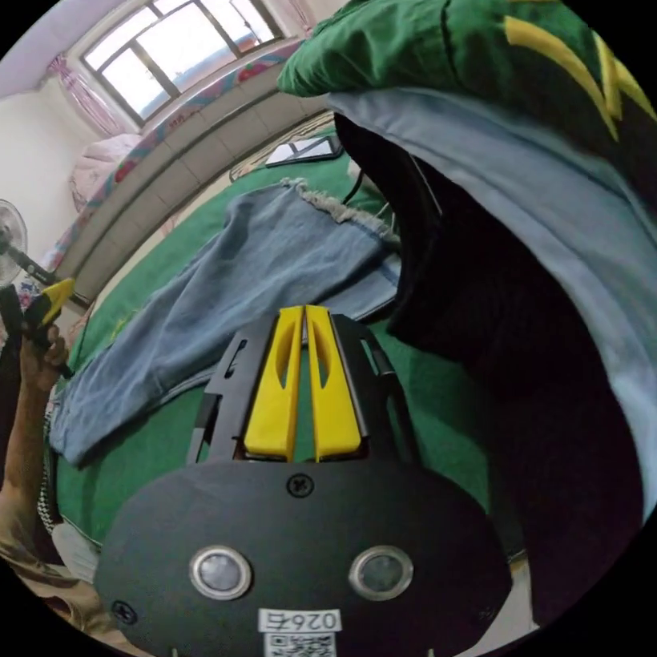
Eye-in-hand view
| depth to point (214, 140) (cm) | 85 |
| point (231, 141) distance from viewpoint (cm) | 90 |
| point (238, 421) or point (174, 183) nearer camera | point (238, 421) |
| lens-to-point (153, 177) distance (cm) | 83 |
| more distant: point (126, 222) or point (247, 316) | point (126, 222) |
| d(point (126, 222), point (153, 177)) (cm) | 35 |
